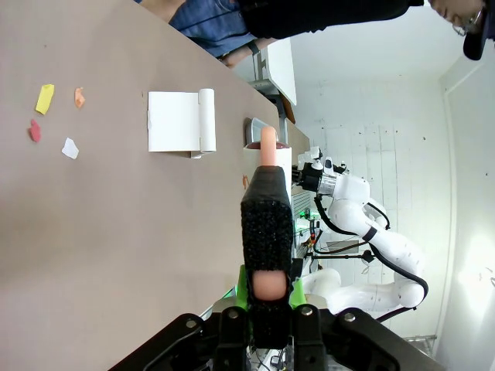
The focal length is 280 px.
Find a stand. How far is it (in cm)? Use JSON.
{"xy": [175, 121], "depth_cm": 44.8}
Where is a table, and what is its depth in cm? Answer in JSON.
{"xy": [92, 231], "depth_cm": 32.4}
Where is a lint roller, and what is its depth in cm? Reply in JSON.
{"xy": [268, 225], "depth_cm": 9.1}
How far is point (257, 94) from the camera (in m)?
0.984
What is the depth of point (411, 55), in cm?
274.3
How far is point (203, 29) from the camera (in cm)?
69.3
